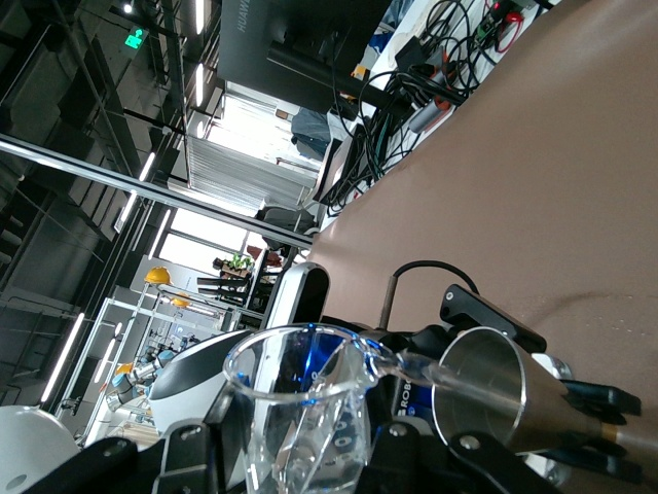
Question: Pixel (336, 362): less than 4 inches from camera? Write 1 for yes and 0 for no.
Answer: 0

Question: How far back from pixel (580, 307) is pixel (496, 96) along the optical axis in inches?
Answer: Pixel (496, 96) is farther by 8.7 inches.

Question: Pixel (377, 443) and pixel (482, 151): which is further from the camera?
Answer: My answer is pixel (482, 151).

Question: Give me the range from the camera to pixel (597, 41). (in inches)
Answer: Close to 14.1 inches.

Question: Estimate depth: pixel (508, 471). (in inches)
Answer: Roughly 3.7 inches from the viewpoint.

Question: Checking: how far is pixel (336, 362) from pixel (508, 471) in inches?
Answer: Just about 3.1 inches.

Question: Q: distance between pixel (496, 96) and pixel (377, 443) in inches?
Answer: About 20.2 inches, straight-line.

